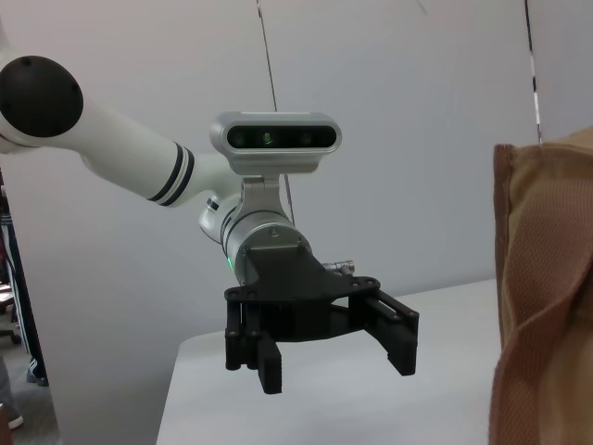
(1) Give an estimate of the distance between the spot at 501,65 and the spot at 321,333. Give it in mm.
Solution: 691 millimeters
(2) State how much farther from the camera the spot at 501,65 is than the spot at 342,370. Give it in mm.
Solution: 255 millimeters
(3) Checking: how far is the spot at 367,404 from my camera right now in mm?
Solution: 519 millimeters
